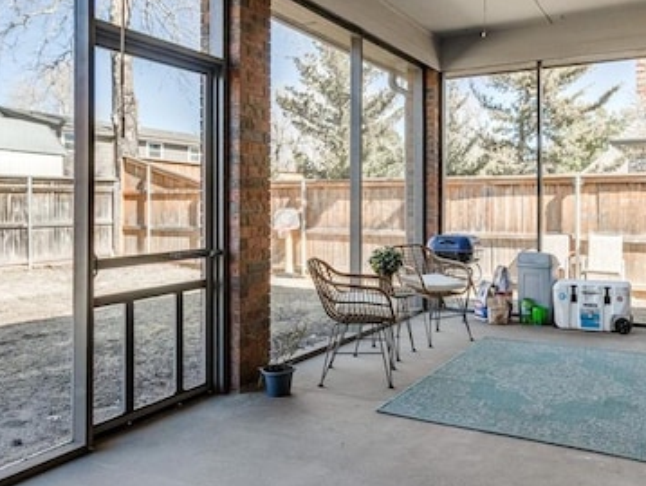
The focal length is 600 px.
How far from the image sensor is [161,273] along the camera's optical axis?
3381 mm

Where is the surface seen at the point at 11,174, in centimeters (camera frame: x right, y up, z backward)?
(-137, 31, -275)

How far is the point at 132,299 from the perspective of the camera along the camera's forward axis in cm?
319

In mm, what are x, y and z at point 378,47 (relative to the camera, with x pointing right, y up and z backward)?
(513, 1802, -5401)

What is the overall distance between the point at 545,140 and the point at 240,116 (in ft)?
11.4

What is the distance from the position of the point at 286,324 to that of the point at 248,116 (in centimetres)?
155

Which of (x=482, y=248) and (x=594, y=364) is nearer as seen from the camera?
(x=594, y=364)

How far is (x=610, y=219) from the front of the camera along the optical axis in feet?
18.4

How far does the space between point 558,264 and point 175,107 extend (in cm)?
402

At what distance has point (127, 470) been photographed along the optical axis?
2715mm

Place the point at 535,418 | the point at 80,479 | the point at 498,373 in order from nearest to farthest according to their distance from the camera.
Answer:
1. the point at 80,479
2. the point at 535,418
3. the point at 498,373

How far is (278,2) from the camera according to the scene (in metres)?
4.20

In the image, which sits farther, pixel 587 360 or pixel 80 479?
pixel 587 360

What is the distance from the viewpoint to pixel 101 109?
2.98 m

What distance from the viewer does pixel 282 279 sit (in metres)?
4.36

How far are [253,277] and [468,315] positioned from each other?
2936mm

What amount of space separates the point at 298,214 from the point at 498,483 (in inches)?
108

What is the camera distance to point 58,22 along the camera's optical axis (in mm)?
2802

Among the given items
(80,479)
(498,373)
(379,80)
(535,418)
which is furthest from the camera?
(379,80)

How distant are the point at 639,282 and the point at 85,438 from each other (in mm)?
4858

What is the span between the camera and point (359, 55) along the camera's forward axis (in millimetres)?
5119

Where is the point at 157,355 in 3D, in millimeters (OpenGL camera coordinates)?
(-899, -606, -3429)
